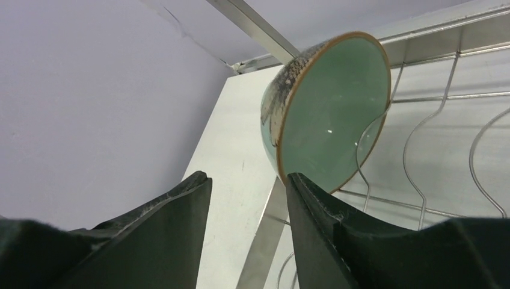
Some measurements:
**To get to the rack at pixel (471,38) in this view, which way must the green bowl at pixel (326,94) slide, left or right?**
right

**Should the rack at pixel (471,38) go down or up in the frame in order to reach the green bowl at pixel (326,94)?**
down

